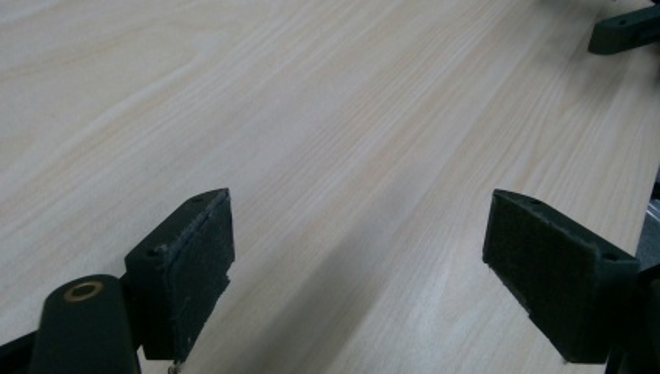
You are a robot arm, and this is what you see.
[request] I'd like to know how much farther pixel 229,181 is than pixel 164,321 from where the camera is. I need it in mm. Number only.
[reply] 72
[request] Am I right that pixel 620,120 is closer to the camera than pixel 31,317, or not? (yes/no)
[reply] No
[request] What distance separates pixel 536,279 from the camera? I need it in mm. Number only.
[reply] 77
[request] Which has the larger distance to the camera, pixel 438,251 or pixel 475,42?
[reply] pixel 475,42
[request] Length of the straight line joining pixel 475,42 and pixel 438,251? I need it in mm. Number only.
[reply] 149
